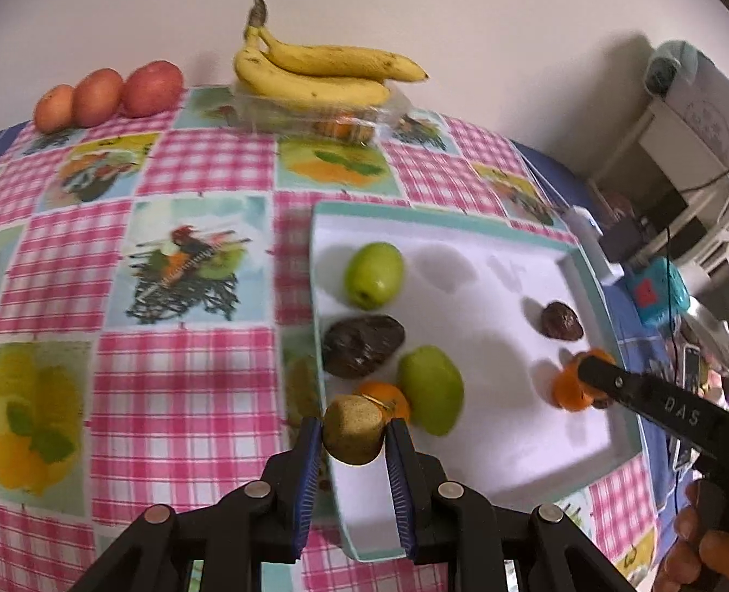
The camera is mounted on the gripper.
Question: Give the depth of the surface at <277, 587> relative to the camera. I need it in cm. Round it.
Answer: About 12 cm from the camera.

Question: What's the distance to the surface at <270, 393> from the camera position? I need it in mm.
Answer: Estimated at 185 mm.

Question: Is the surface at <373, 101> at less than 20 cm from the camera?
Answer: no

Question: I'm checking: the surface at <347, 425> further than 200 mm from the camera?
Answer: no

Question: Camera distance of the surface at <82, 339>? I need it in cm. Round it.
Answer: The depth is 16 cm.

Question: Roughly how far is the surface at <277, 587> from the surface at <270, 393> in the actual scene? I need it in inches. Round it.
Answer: Roughly 5 in in a straight line.

